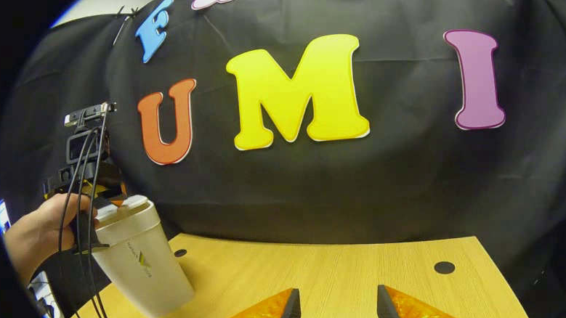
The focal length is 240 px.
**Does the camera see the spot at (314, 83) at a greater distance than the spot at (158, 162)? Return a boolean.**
false

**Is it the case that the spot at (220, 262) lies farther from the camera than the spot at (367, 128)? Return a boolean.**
true

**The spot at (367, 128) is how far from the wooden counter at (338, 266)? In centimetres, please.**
roughly 41.8 centimetres

